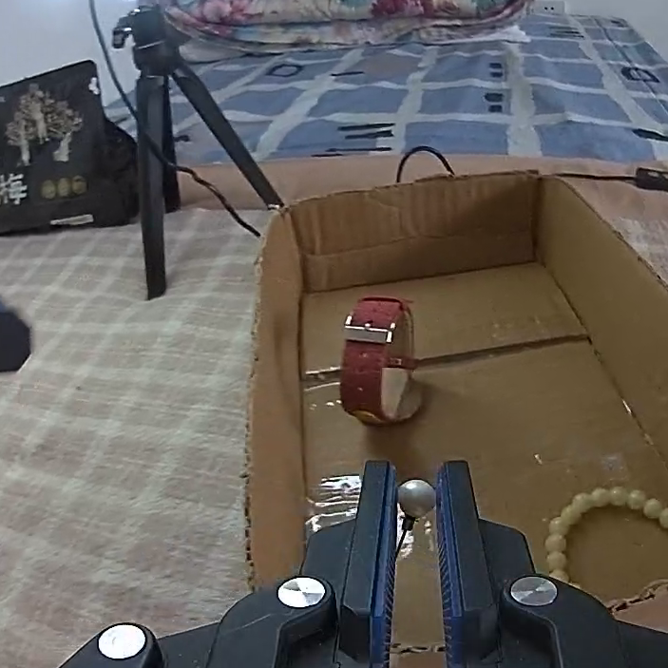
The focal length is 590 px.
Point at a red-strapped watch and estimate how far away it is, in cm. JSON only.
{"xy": [377, 388], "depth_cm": 23.3}
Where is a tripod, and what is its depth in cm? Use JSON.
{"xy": [155, 41], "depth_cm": 33.9}
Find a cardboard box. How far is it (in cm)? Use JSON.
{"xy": [567, 375], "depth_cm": 28.6}
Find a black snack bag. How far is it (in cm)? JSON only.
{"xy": [34, 157], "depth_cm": 43.3}
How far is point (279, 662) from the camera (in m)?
0.061
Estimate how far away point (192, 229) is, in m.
0.440
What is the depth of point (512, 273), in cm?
35.8
